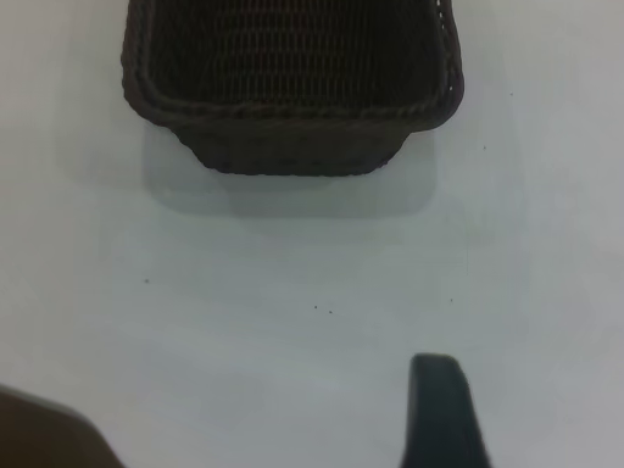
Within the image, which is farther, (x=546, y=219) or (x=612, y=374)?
(x=546, y=219)

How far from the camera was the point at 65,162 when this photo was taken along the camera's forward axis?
498mm

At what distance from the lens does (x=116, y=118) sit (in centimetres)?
51.9

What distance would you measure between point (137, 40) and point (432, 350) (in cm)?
25.4

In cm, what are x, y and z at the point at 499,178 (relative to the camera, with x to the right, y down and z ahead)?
(13.1, -3.9, 52.2)

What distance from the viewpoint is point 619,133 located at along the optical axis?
0.552m

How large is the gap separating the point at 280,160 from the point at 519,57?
23.0 cm

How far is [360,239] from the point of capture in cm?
48.8

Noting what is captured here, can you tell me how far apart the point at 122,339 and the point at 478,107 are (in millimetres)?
304

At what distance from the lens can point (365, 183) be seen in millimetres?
511

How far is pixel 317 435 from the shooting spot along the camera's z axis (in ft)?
1.392

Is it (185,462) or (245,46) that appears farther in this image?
(245,46)

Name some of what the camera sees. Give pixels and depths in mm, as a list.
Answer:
- basket (296, 46): 562 mm

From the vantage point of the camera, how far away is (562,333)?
468 mm

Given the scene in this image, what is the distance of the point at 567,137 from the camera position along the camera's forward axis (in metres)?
0.546

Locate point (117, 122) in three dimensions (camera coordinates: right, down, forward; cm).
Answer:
(-13.6, -7.8, 51.7)
